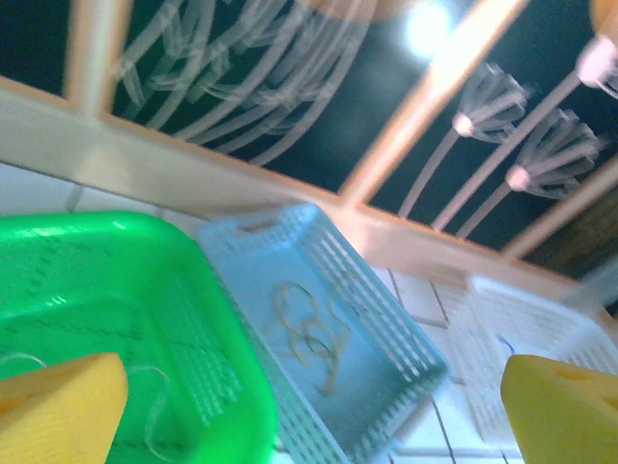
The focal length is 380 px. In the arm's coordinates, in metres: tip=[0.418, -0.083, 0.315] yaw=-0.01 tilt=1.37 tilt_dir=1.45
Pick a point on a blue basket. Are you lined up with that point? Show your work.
Blue basket: at (386, 330)
Going straight down, the gripper lands: below the image
Error right in the image ≈ 0.252 m
Error up in the image ≈ 0.261 m
Image right, in the arm's axes = (cos(yaw), sin(yaw)) = (cos(-0.01), sin(-0.01)) = (1.000, -0.010)
Image up, in the arm's axes = (-sin(yaw), cos(yaw)) = (0.010, 1.000)
Move = error right × image right + error up × image up = 0.252 × (1.000, -0.010) + 0.261 × (0.010, 1.000) = (0.255, 0.258) m
New position = tip + move = (0.418, -0.083) + (0.255, 0.258) = (0.673, 0.175) m
Length of the move = √(0.255² + 0.258²) = 0.363 m
Lined up (within 0.02 m)? 0.363 ≥ 0.02, so no
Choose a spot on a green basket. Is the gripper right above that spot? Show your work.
Green basket: at (117, 291)
Going straight down, the gripper lands: below the image
Error right in the image ≈ -0.074 m
Error up in the image ≈ 0.215 m
Image right, in the arm's axes = (cos(yaw), sin(yaw)) = (cos(-0.01), sin(-0.01)) = (1.000, -0.010)
Image up, in the arm's axes = (-sin(yaw), cos(yaw)) = (0.010, 1.000)
Move = error right × image right + error up × image up = -0.074 × (1.000, -0.010) + 0.215 × (0.010, 1.000) = (-0.072, 0.216) m
New position = tip + move = (0.418, -0.083) + (-0.072, 0.216) = (0.346, 0.133) m
Length of the move = √((-0.072)² + 0.216²) = 0.228 m
Lined up (within 0.02 m)? 0.228 ≥ 0.02, so no
